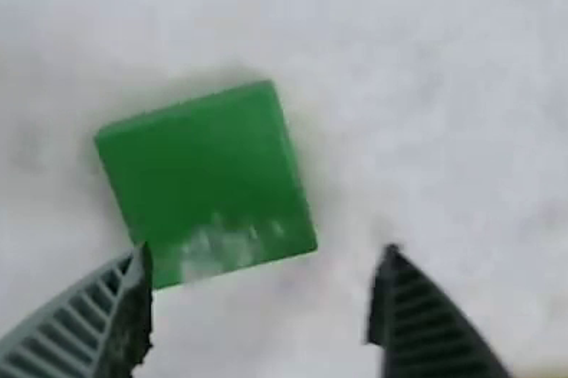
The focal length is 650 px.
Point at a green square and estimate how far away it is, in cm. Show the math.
Location: (206, 181)
Opposite edges: (121, 213), (297, 162)
Size in pixels = sqrt((297 - 121)^2 + (213 - 162)^2) = 183 px
Real size ≈ 3.6 cm
Distance from the camera = focal length * real size / size in pixels = 650 * 3.6 / 183 = 12.8 cm
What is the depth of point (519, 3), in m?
0.123
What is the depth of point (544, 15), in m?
0.124
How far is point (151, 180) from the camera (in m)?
0.128
